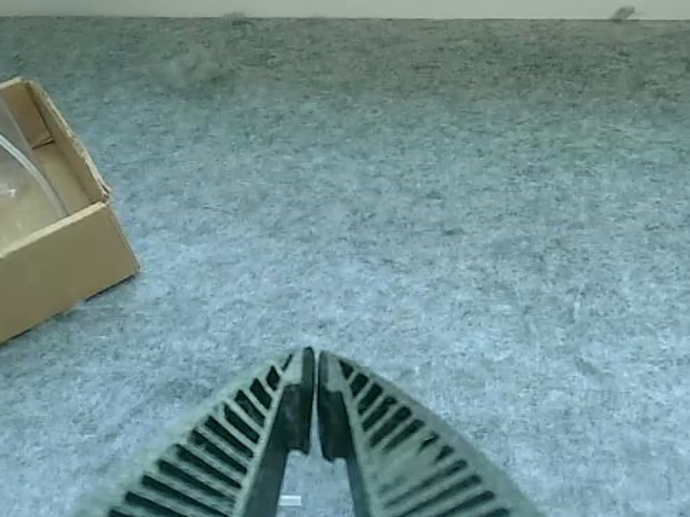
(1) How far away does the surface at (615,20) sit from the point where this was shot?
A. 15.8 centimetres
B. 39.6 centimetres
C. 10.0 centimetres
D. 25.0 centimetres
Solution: B. 39.6 centimetres
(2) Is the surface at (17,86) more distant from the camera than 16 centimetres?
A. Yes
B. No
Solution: A. Yes
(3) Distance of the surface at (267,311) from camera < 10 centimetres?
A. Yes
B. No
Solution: B. No
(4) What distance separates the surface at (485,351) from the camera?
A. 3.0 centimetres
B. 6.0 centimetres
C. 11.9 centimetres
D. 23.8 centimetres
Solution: D. 23.8 centimetres
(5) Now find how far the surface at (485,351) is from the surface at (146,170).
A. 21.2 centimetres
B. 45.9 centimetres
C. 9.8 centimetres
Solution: A. 21.2 centimetres
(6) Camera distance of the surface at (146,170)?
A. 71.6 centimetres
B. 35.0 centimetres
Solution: B. 35.0 centimetres
